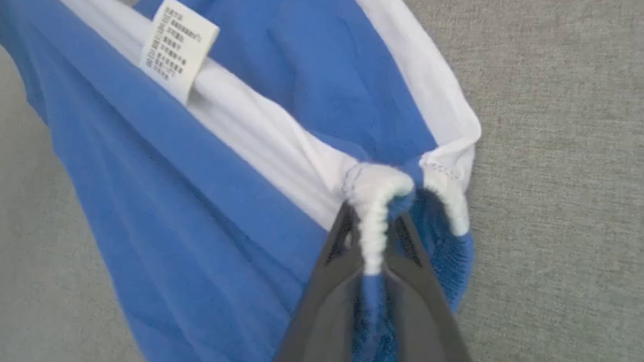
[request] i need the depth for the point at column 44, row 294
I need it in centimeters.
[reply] Estimated at 27.8 centimeters.
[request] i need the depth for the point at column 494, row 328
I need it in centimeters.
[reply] Estimated at 13.0 centimeters.
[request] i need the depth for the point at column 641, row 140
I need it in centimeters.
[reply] Estimated at 11.7 centimeters.
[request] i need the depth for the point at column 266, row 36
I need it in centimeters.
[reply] Estimated at 20.1 centimeters.
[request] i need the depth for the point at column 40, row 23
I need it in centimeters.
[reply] Estimated at 17.4 centimeters.
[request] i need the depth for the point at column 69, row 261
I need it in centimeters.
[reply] Estimated at 26.8 centimeters.
